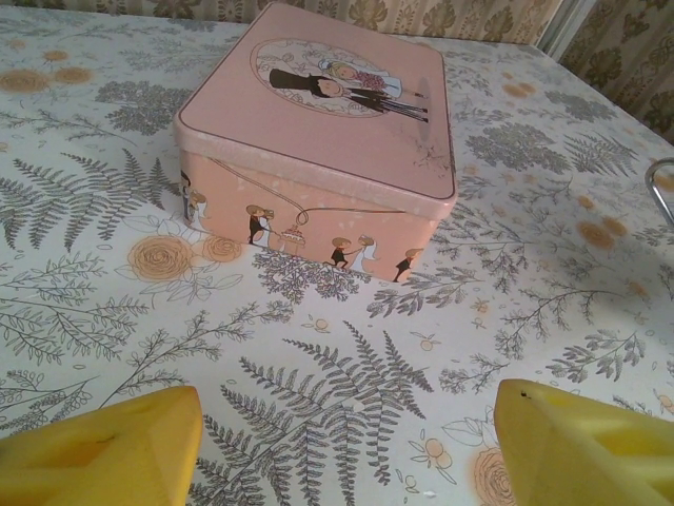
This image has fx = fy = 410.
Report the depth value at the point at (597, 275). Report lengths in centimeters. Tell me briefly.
I'd estimate 37.4 centimetres.
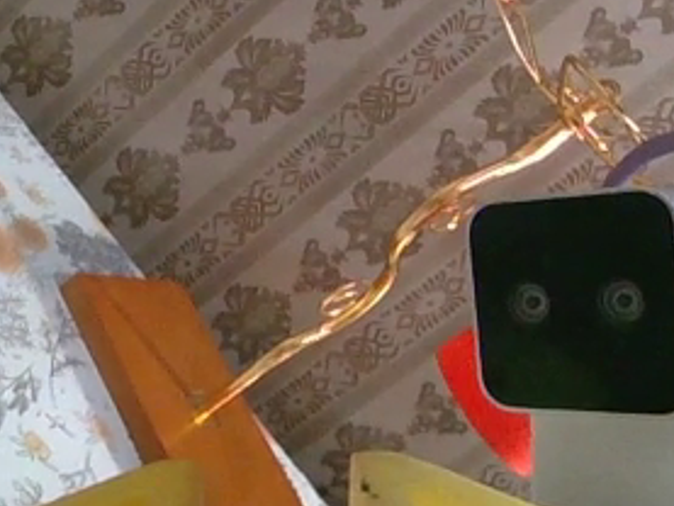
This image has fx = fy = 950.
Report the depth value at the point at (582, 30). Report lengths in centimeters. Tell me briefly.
I'd estimate 67.0 centimetres.
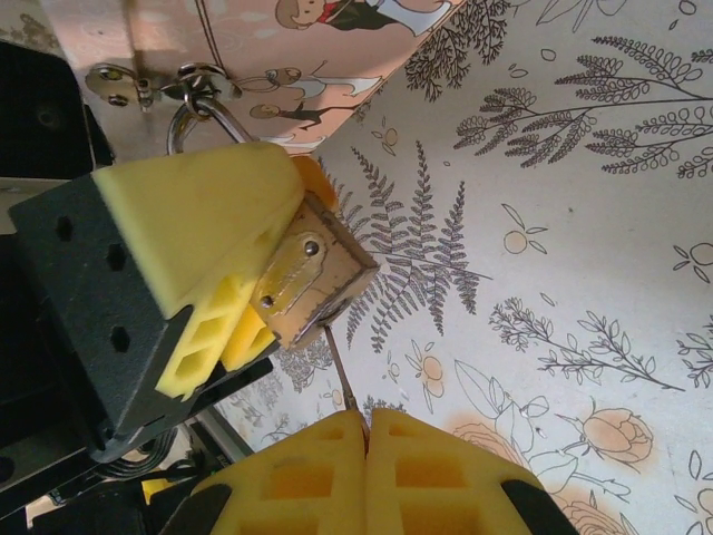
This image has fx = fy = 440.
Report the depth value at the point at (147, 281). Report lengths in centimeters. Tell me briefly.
I'd estimate 8.5 centimetres.
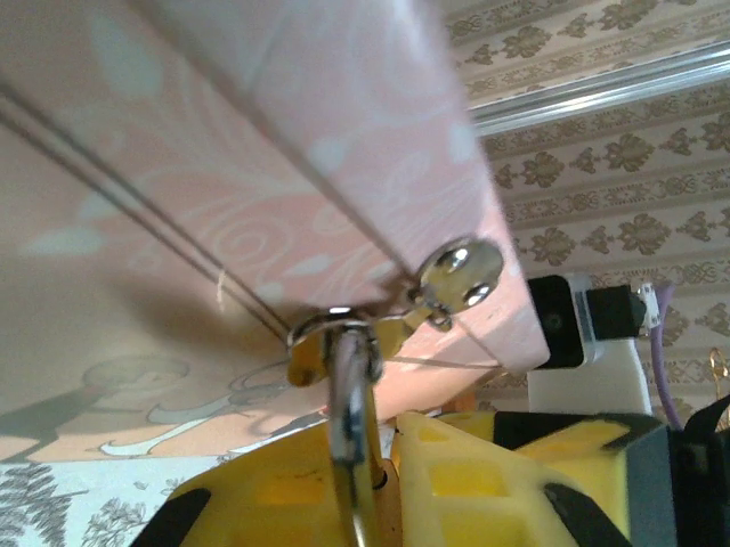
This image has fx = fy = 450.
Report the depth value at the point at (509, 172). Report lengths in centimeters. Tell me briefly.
I'd estimate 79.9 centimetres.
